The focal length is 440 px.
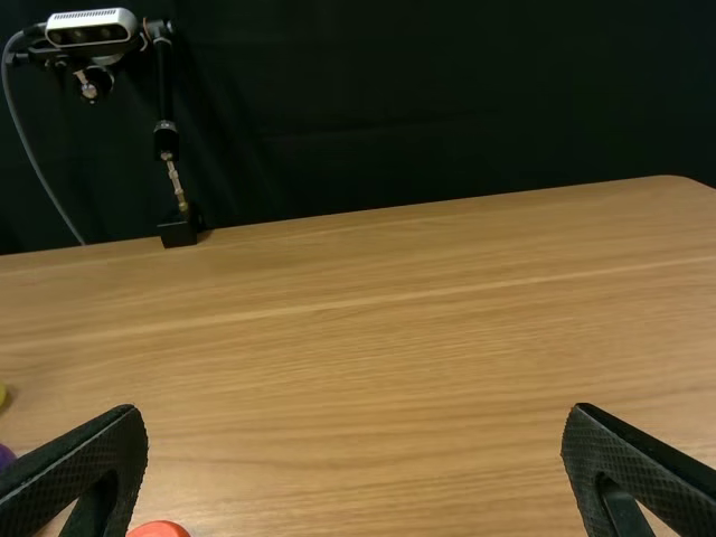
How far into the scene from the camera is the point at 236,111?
2.149 feet

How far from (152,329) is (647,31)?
2.475 feet

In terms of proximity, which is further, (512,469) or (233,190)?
(233,190)

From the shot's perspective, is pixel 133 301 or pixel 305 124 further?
pixel 305 124

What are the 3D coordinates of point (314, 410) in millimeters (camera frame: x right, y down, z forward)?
(-26, 100, 310)

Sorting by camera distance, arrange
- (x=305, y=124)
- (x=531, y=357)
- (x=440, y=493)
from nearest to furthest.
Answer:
(x=440, y=493) < (x=531, y=357) < (x=305, y=124)

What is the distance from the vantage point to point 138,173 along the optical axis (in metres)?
0.688

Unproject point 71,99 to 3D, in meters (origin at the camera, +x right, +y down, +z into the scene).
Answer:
(-0.411, -0.252, 0.631)

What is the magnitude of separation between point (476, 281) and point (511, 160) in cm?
35.3

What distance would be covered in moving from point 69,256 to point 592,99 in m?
0.798

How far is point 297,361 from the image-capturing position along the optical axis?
1.172 ft

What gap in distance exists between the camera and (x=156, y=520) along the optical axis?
0.230 metres

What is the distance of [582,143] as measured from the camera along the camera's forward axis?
0.684 metres

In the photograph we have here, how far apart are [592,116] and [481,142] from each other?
17.2 cm

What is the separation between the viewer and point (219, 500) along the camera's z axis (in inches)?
10.11

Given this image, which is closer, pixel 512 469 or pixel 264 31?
pixel 512 469

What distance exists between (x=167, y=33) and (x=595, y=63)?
0.618 metres

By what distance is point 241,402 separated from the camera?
1.066 feet

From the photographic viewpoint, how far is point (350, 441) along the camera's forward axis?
28.3 centimetres

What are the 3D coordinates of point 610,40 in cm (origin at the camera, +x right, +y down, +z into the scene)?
(37.1, -32.9, 61.4)

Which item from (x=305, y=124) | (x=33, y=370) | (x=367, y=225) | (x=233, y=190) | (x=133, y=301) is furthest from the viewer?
(x=233, y=190)

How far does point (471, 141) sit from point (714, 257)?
363 mm

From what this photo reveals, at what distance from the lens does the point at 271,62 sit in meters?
0.622
